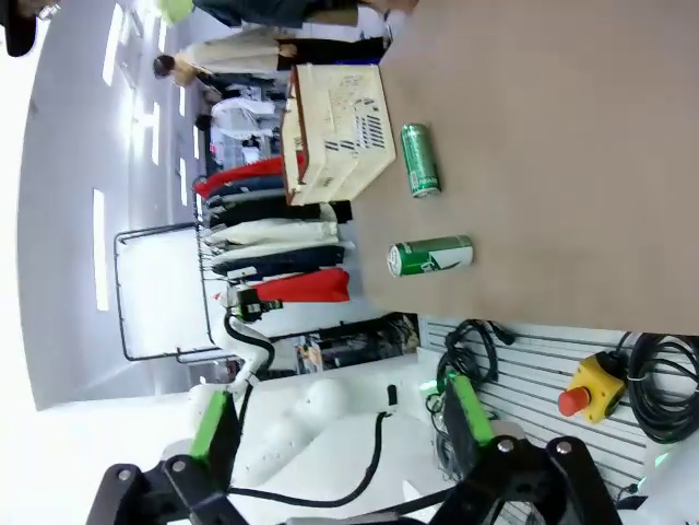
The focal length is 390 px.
**Tell me the width of the can near (426, 256) in the real world.
A) 362 mm
B) 184 mm
C) 93 mm
D) 47 mm**
D

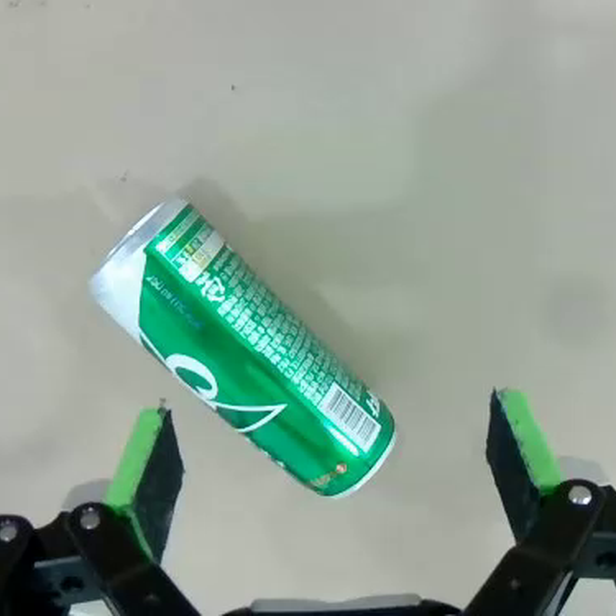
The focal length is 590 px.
**Tell me the width of the green can near (173, 283) in the real world.
A) 11 mm
B) 101 mm
C) 48 mm
D) 23 mm**
C

